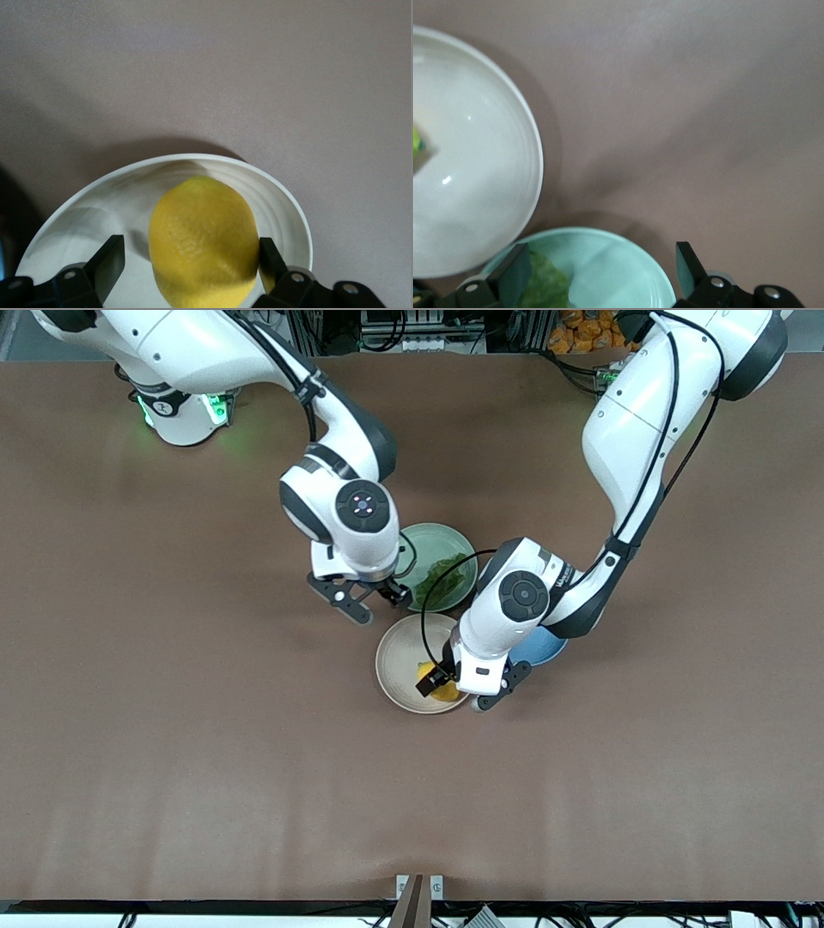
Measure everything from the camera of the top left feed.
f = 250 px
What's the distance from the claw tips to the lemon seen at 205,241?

~1.9in

